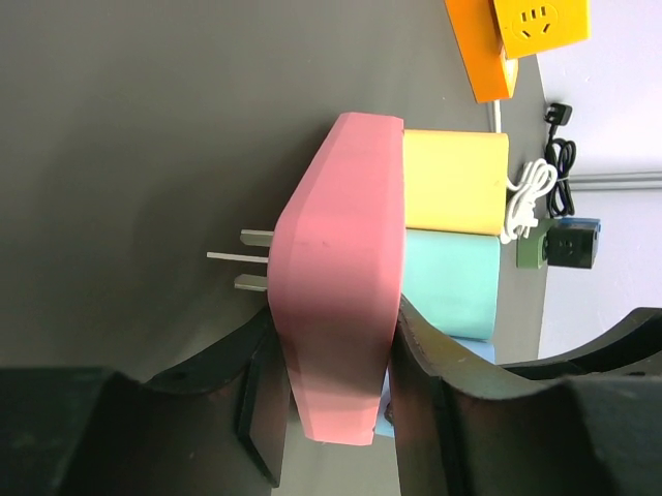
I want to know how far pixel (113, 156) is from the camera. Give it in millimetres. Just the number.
117
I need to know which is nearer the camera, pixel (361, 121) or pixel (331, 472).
pixel (361, 121)
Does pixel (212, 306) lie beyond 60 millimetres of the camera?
yes
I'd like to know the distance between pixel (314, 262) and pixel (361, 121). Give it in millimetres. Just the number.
95
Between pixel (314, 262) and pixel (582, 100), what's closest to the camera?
pixel (314, 262)
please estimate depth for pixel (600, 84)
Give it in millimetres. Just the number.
640
